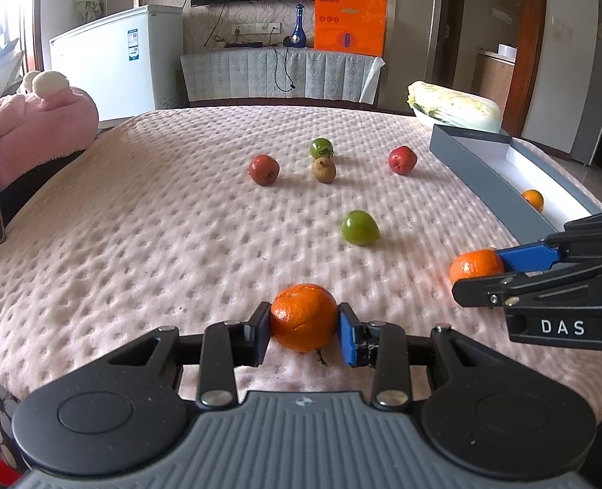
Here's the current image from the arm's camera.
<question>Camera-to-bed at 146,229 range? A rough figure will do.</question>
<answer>240 mm</answer>
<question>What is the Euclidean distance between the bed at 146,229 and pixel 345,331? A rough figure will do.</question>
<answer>204 mm</answer>
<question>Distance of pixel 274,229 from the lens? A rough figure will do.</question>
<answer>248 mm</answer>
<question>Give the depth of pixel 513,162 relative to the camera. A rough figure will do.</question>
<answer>405 mm</answer>
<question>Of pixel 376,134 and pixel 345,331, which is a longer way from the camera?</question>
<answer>pixel 376,134</answer>
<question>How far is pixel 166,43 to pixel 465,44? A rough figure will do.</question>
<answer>3178 mm</answer>
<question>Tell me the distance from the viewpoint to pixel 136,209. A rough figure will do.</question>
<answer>262 mm</answer>
